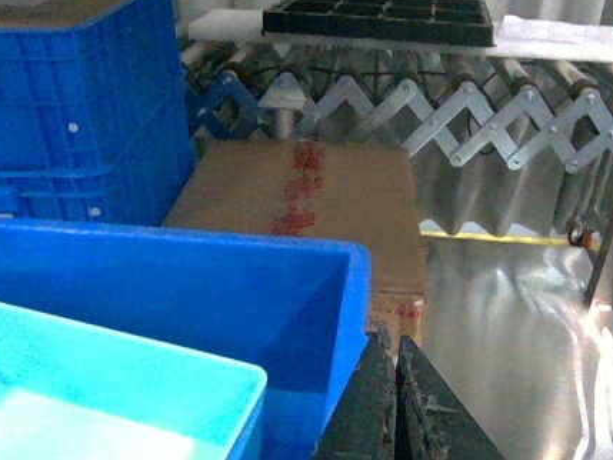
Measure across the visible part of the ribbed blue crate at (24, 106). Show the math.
Physical size ≈ 15.6 cm
Opposite edges: (16, 30), (31, 171)
Apparent size = √((31 − 16)² + (171 − 30)²) = 142 px
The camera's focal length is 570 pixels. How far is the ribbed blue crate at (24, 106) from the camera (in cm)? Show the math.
Depth = focal length × physical size / apparent size = 570 × 15.6 / 142 = 62.6 cm
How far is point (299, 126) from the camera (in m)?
1.103
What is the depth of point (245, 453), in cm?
42.8
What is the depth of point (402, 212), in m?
0.896
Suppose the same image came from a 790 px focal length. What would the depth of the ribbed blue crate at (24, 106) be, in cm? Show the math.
Depth = focal length × physical size / apparent size = 790 × 15.6 / 142 = 86.8 cm
